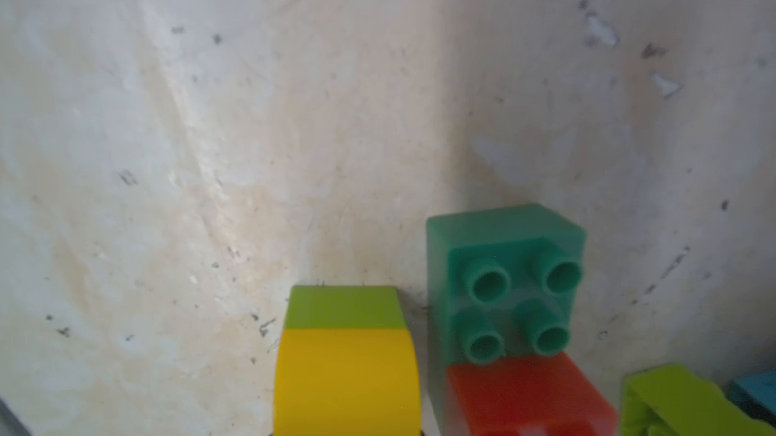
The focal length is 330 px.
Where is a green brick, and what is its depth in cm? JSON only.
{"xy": [322, 307], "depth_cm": 8.4}
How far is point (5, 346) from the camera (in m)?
0.096
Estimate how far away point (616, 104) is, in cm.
7.1
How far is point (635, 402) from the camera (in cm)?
10.6
